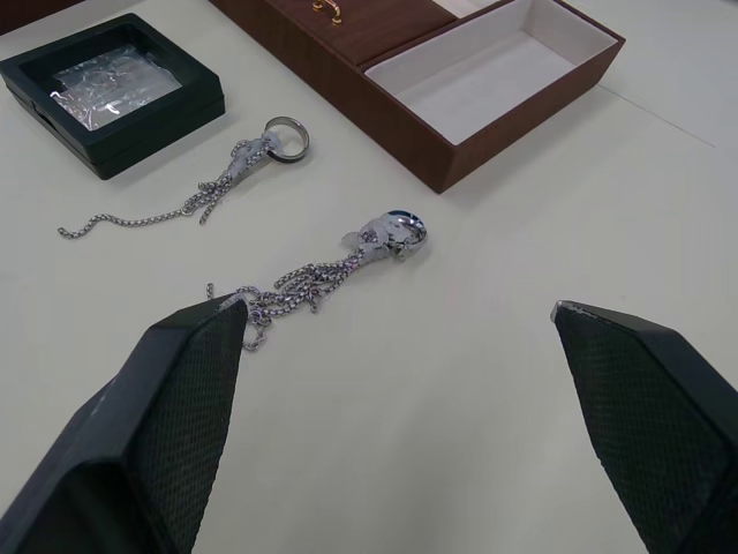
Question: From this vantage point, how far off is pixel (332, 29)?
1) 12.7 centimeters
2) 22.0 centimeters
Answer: 2) 22.0 centimeters

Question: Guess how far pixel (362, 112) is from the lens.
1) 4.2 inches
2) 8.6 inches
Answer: 2) 8.6 inches

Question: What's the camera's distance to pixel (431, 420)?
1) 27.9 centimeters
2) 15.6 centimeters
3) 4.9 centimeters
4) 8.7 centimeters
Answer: 2) 15.6 centimeters

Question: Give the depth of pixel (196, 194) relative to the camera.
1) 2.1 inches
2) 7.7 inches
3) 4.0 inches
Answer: 2) 7.7 inches

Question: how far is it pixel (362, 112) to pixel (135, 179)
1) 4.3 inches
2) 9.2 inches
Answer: 1) 4.3 inches

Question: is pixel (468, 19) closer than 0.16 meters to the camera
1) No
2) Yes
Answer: 1) No

